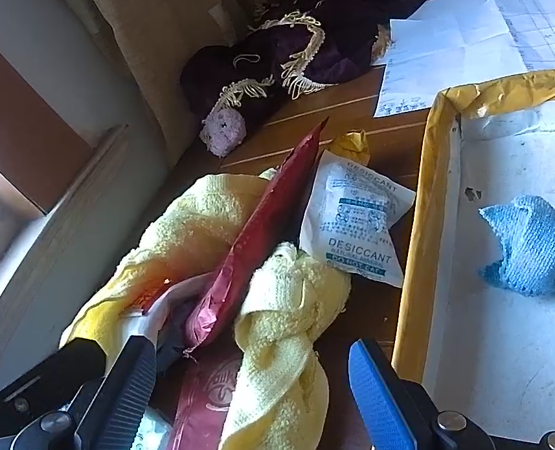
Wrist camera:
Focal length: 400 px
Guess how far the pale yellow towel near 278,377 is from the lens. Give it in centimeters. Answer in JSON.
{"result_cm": 17.3}
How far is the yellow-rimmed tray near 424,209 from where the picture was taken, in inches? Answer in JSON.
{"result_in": 6.9}
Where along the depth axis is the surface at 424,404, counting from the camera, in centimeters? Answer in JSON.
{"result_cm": 8.3}
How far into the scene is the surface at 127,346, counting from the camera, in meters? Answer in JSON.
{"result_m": 0.102}
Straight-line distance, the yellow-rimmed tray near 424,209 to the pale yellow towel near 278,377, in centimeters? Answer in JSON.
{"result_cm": 10.2}
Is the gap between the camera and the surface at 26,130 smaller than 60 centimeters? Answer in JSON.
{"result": true}
